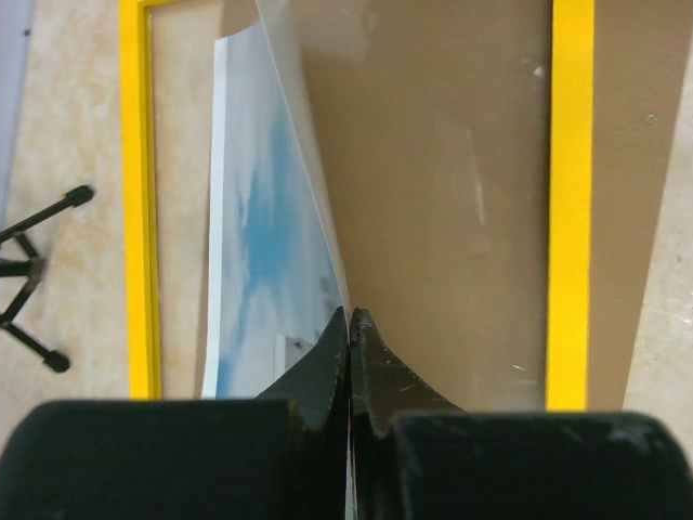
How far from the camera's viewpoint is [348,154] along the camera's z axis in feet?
1.050

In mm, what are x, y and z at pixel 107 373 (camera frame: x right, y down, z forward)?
(-217, 103, 426)

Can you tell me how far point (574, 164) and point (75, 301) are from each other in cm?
42.9

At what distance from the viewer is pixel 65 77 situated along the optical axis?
0.420 m

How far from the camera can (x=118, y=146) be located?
0.403 meters

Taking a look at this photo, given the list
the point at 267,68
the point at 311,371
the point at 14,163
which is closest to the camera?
the point at 311,371

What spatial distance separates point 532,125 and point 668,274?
11.5 cm

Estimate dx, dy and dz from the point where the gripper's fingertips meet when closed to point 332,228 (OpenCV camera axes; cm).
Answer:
(-1.2, -4.2, 17.9)

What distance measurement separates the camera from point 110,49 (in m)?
0.398

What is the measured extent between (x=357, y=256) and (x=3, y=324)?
0.321 m

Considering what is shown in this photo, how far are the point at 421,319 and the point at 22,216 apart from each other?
15.81 inches

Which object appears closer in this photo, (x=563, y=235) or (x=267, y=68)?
(x=563, y=235)

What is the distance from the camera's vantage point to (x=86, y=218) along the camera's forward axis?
422 mm

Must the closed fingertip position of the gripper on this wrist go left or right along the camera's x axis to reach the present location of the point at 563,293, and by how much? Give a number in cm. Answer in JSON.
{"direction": "right", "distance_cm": 12.6}

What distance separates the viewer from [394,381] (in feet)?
0.302

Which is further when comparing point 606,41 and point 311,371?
point 606,41

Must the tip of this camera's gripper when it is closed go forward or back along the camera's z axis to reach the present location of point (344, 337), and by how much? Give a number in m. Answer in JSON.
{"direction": "back", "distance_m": 0.027}

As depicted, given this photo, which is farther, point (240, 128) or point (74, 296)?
point (74, 296)

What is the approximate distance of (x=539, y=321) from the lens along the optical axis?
11.07 inches

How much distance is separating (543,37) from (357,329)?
0.773 ft

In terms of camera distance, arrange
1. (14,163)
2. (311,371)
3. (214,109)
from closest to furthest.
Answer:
(311,371) < (214,109) < (14,163)

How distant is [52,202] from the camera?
43.7 cm

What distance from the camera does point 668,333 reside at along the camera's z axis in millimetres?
260

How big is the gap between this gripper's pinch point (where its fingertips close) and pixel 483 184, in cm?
17.4

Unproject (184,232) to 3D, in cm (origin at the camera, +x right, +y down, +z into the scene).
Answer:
(-13.2, -2.2, 38.2)

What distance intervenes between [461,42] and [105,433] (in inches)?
12.08

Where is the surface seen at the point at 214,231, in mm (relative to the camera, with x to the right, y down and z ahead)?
(-104, -23, 370)
